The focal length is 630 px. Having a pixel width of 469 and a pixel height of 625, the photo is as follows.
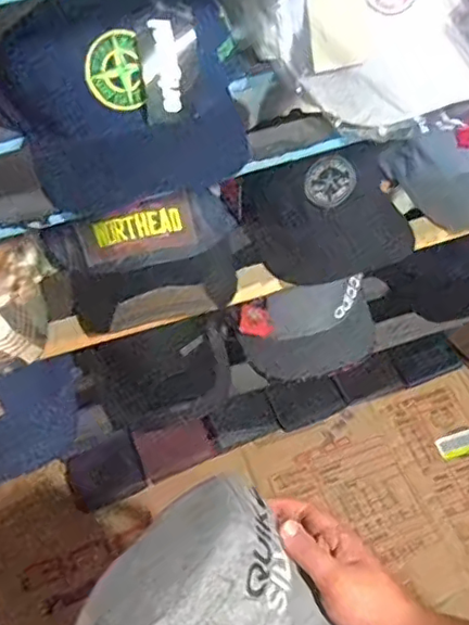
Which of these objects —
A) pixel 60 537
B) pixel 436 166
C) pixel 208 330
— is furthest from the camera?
pixel 60 537

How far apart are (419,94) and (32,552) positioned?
0.813m

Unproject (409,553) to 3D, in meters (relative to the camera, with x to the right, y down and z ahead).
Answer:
(0.251, 0.346, 0.879)

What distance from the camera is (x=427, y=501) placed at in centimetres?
92.4

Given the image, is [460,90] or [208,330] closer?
[460,90]

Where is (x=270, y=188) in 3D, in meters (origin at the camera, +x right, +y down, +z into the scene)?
(0.048, -0.160, 0.828)

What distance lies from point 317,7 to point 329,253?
0.391m

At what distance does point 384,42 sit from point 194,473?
683 mm

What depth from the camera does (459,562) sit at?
863 millimetres

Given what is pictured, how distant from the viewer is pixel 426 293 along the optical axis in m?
0.866

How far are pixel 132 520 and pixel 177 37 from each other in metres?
0.708

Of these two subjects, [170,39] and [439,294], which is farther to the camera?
[439,294]

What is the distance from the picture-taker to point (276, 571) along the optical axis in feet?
1.552

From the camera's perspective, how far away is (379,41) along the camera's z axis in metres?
0.510

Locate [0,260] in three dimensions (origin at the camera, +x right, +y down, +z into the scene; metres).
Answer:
(-0.224, -0.048, 0.615)

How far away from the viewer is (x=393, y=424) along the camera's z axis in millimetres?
993

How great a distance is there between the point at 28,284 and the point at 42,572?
0.485 meters

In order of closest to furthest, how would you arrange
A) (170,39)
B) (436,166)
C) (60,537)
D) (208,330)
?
(170,39) → (436,166) → (208,330) → (60,537)

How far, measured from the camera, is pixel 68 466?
975 millimetres

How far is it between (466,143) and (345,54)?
25.5cm

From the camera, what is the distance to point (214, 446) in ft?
3.259

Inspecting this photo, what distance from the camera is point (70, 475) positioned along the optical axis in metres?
0.973

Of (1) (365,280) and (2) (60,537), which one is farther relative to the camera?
(2) (60,537)
